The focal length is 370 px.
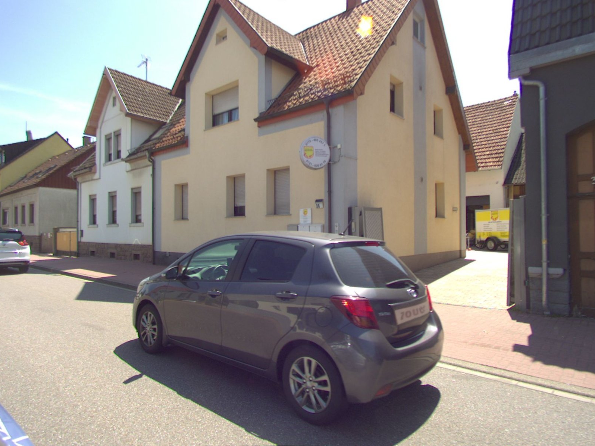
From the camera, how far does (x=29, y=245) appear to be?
12620mm

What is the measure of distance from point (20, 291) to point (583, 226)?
481 inches

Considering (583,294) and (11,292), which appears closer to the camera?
(583,294)

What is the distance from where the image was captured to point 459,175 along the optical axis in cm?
1558

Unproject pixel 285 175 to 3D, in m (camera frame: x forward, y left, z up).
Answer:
(10.84, 0.35, 1.36)

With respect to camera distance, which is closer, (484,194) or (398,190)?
(398,190)

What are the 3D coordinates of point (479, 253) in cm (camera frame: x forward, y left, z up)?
(1757, -848, -139)

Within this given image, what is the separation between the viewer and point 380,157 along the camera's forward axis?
413 inches

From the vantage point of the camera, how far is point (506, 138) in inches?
881

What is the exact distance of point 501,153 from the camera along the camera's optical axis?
855 inches

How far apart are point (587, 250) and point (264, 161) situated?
7.65 m

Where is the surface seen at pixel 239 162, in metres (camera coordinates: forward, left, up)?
(11.56, 1.81, 1.85)

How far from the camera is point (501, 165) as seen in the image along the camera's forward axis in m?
21.1

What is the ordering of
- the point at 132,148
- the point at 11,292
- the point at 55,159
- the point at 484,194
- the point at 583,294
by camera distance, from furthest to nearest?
the point at 55,159 → the point at 484,194 → the point at 132,148 → the point at 11,292 → the point at 583,294

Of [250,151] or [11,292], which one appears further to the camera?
[250,151]

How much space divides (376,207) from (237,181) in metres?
4.66

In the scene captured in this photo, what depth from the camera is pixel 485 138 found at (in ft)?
76.4

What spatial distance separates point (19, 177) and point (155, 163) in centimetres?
2781

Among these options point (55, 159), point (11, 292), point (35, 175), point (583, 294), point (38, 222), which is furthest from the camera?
point (55, 159)

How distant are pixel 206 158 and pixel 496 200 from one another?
1725 cm

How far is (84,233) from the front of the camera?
19.9 metres

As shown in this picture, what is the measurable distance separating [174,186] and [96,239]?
7.79 m

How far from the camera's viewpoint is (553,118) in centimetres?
650
